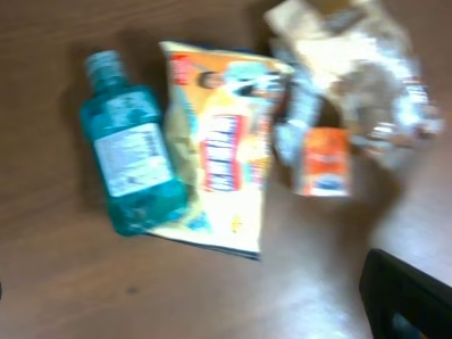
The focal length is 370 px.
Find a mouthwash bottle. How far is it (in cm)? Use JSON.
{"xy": [119, 114], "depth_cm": 34.6}
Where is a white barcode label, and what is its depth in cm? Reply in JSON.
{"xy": [130, 151], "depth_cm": 34.5}
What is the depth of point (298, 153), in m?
0.406
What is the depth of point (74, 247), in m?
0.371
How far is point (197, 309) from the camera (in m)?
0.399
